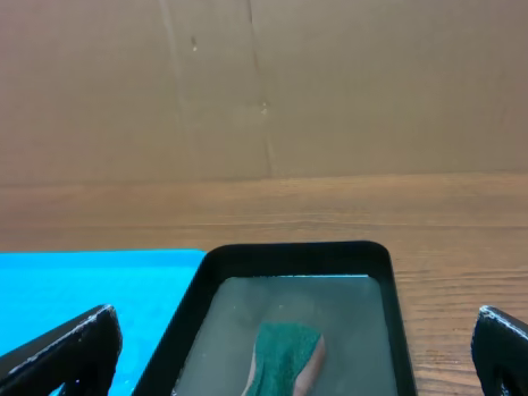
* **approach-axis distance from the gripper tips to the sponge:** 13 centimeters
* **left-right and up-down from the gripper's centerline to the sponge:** 0 centimeters left and 16 centimeters down
